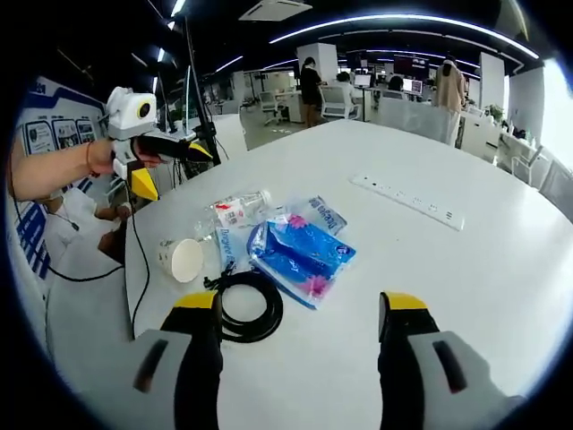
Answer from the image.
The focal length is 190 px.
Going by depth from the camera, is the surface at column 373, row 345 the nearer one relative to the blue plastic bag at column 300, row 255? yes
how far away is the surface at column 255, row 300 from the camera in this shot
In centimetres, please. Around 23.9 centimetres.
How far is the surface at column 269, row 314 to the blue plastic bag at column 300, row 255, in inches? approx 3.6 inches
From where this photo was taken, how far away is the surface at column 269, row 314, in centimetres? Its depth is about 21.3 centimetres.
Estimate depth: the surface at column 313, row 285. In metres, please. Depth: 0.233 metres.
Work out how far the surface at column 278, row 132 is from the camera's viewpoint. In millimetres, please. About 3670 millimetres from the camera.
